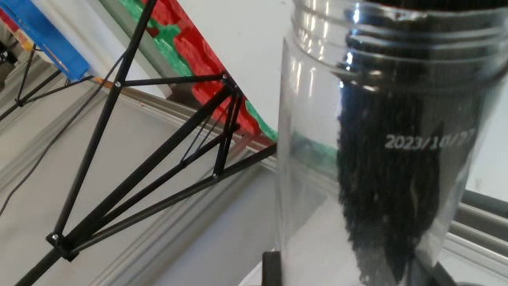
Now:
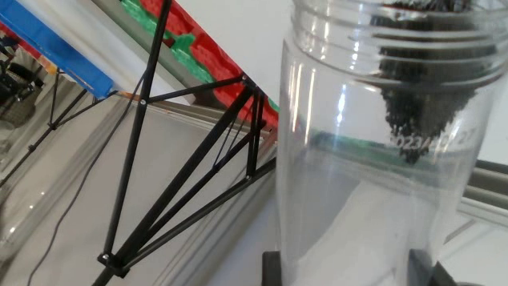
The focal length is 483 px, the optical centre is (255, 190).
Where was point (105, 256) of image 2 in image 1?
[54, 236]
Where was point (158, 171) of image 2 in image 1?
[123, 161]
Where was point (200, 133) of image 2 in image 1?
[170, 129]
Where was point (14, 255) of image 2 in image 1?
out of view
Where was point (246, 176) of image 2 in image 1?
[213, 174]
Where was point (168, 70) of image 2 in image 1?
[148, 60]
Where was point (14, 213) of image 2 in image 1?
out of view
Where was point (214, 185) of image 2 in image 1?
[178, 182]
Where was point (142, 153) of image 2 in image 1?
[108, 142]
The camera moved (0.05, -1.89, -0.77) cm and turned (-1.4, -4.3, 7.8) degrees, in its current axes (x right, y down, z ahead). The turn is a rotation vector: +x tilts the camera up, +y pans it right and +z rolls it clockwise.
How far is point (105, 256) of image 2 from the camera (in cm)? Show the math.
In image 1: (54, 236)
Lens distortion: small
Corrected for the turn = (54, 236) rotated by (1.4, 4.3, -7.8) degrees = (103, 247)
Shift in y = 247 − 256 = -9 px, too small to triangulate
Depth ≈ 90.6 cm
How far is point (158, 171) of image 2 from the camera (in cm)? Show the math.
In image 1: (123, 161)
Lens distortion: small
Corrected for the turn = (123, 161) rotated by (1.4, 4.3, -7.8) degrees = (158, 165)
Shift in y = 165 − 171 = -6 px, too small to triangulate
Depth ≈ 186.2 cm
